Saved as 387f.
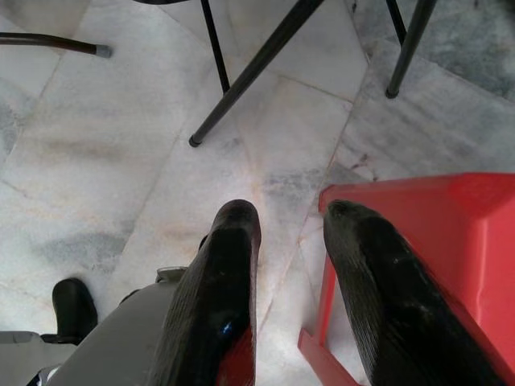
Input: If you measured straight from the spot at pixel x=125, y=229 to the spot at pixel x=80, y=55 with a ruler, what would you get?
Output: 385mm.
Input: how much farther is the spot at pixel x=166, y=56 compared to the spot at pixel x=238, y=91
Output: 206mm.
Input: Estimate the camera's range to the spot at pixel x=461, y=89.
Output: 678mm.
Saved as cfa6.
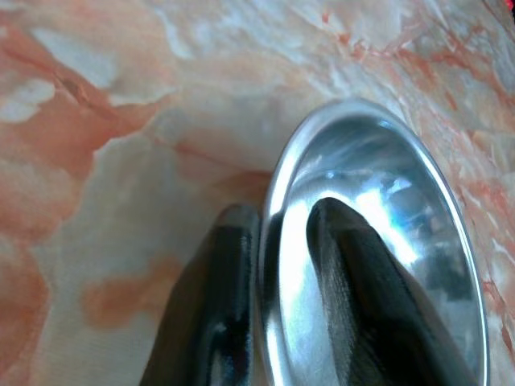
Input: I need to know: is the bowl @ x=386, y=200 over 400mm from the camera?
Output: No.
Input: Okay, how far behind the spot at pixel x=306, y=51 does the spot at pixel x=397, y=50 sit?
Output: 94mm.
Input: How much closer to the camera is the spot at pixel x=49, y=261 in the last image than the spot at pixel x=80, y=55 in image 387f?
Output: 575mm.
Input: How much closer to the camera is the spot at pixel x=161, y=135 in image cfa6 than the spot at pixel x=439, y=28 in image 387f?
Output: 537mm.
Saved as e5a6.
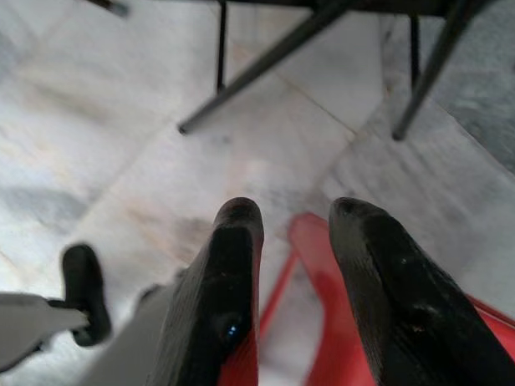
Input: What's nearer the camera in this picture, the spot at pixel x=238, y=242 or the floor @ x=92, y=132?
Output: The spot at pixel x=238, y=242.
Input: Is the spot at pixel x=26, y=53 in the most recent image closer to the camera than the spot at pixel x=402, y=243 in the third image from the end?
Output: No.
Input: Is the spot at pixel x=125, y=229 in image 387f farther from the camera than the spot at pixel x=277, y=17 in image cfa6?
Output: Yes.
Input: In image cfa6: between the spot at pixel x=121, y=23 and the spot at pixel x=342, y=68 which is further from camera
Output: The spot at pixel x=342, y=68.
